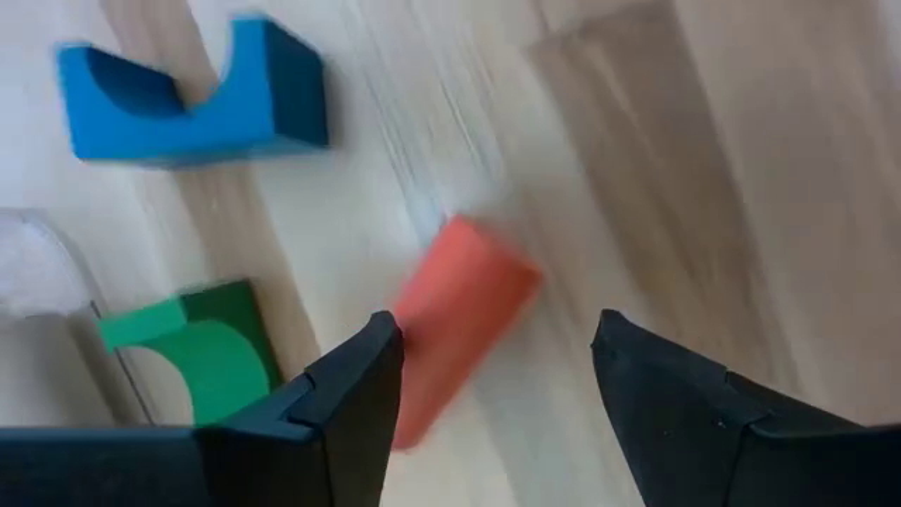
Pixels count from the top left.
Where does the red cylinder near (458, 316) sit relative to the end effector, in its frame, along all three axes? 0.9 cm left, 0.3 cm up, 0.5 cm forward
Compute the left/right, up/down and forward/back components of the move to the blue arch block near (202, 111), in the hand frame. 7.4 cm left, 5.1 cm up, 2.3 cm forward
State whether the green arch block near (199, 351) appears left or right of the gripper. Left
How far in the gripper's pointing direction does the green arch block near (199, 351) lie beyond the fingertips? Approximately 2.3 cm
